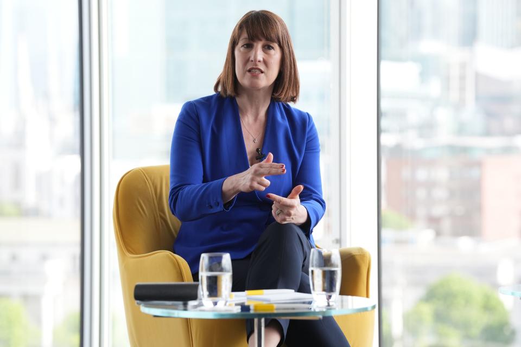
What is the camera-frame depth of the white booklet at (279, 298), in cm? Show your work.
Edge pixels: (246, 298), (312, 297)
Real span parallel to the image plane ≈ 12.8 cm
Apparent span = √((312 − 246)² + (298 − 297)²) = 66 px
Focal length ≈ 2170 px
Distance = focal length × real span ÷ apparent span = 2170 × 12.8 ÷ 66 = 420.8 cm
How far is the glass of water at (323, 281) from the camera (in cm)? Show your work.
Edge pixels: (325, 248), (325, 307)
Real span parallel to the image plane ≈ 11.3 cm
Apparent span = 307 − 248 = 59 px
Distance = focal length × real span ÷ apparent span = 2170 × 11.3 ÷ 59 = 415.6 cm
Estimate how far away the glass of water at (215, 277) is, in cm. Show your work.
Edge pixels: (214, 252), (216, 307)
Real span parallel to the image plane ≈ 10.5 cm
Apparent span = √((216 − 214)² + (307 − 252)²) = 55 px
Distance = focal length × real span ÷ apparent span = 2170 × 10.5 ÷ 55 = 414.3 cm
